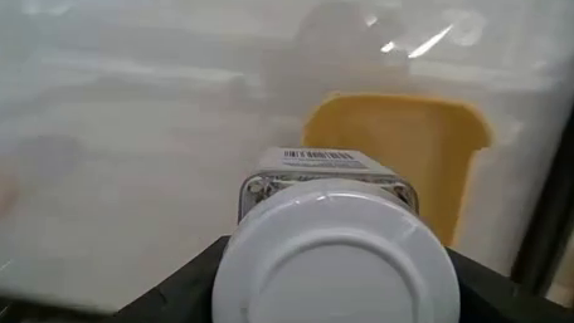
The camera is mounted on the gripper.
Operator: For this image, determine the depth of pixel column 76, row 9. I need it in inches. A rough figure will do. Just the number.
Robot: 11
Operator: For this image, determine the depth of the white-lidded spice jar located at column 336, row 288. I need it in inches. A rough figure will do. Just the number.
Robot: 3
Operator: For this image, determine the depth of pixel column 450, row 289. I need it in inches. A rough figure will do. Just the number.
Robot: 3
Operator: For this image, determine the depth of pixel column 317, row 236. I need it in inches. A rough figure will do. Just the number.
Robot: 3
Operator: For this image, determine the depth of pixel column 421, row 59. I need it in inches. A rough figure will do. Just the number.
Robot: 10
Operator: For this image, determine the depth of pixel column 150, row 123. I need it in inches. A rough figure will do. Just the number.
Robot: 12
